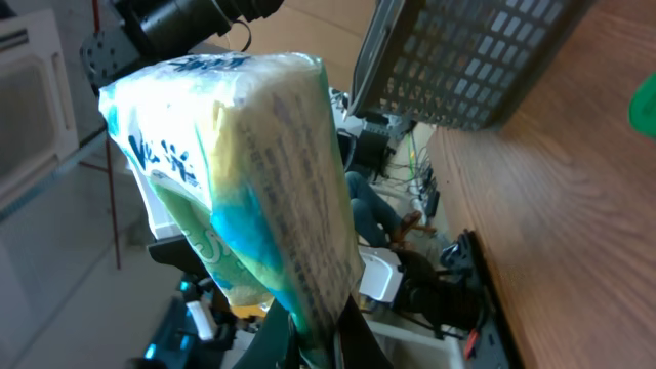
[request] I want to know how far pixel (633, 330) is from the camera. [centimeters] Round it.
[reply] 31
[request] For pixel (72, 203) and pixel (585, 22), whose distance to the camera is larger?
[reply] pixel (72, 203)
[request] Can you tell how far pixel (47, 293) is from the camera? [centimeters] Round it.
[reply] 362
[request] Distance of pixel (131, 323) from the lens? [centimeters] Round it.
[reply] 392
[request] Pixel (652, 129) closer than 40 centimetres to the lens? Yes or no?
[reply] yes
